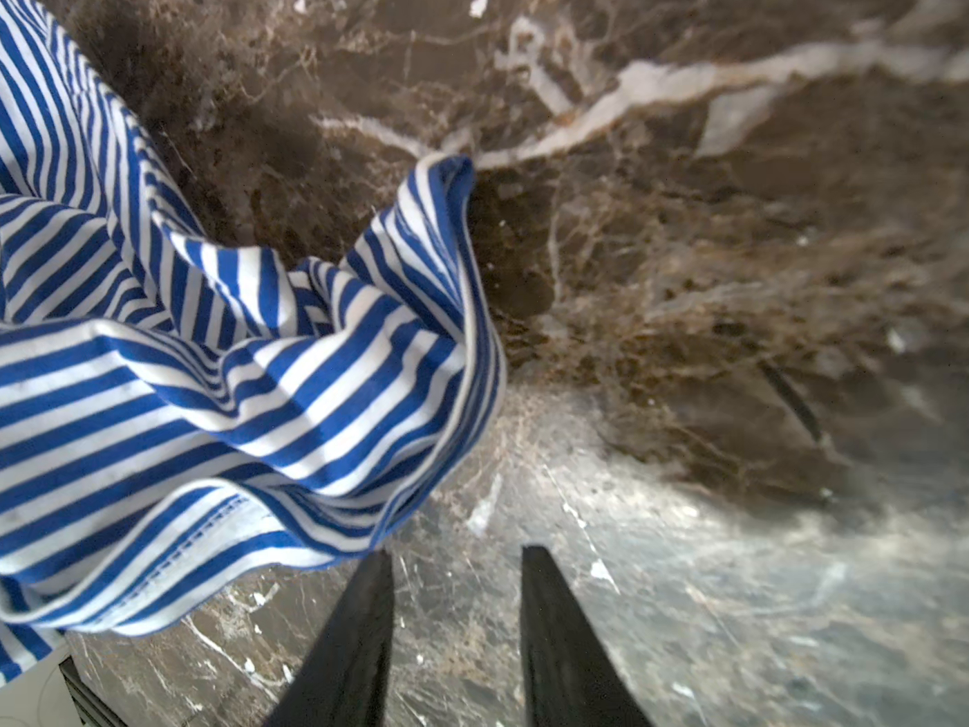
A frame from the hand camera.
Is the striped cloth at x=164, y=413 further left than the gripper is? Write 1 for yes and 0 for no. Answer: 1
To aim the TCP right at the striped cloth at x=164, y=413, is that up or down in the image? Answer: Move up in the image.
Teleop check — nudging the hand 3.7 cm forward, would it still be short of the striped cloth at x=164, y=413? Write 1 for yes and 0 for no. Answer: 0
